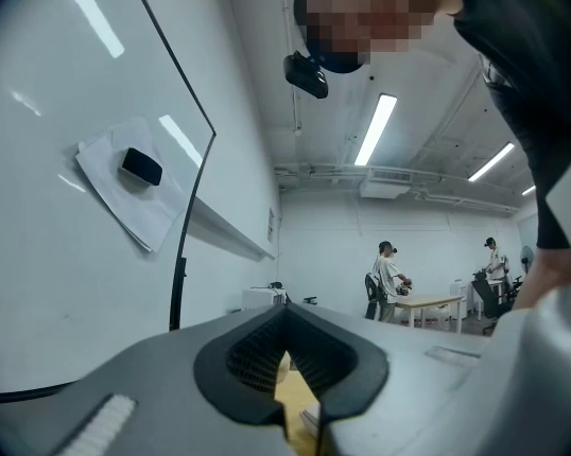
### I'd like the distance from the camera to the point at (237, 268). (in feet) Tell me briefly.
Its depth is about 5.5 ft.

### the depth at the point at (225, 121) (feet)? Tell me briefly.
The depth is 3.4 ft.

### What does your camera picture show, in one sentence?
It shows a white workroom seen past a dark gripper, with a whiteboard on the left, a person close by on the right and two more people working in the background.

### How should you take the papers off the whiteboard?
Hold the papers, then gently lift away the black object.

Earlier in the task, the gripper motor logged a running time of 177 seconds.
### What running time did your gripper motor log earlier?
The gripper motor logged a running time of 177 seconds.

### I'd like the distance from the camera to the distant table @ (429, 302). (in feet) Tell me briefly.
Estimated at 5.4 ft.

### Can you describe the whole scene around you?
I'm in a bright, white-walled room with long ceiling lights, and my dark gripper jaws are at the bottom of the view. A whiteboard with papers held up on it is on the left, and a person in dark clothing leans in at the upper right. Further back, two people in caps and light tops are standing near tables.

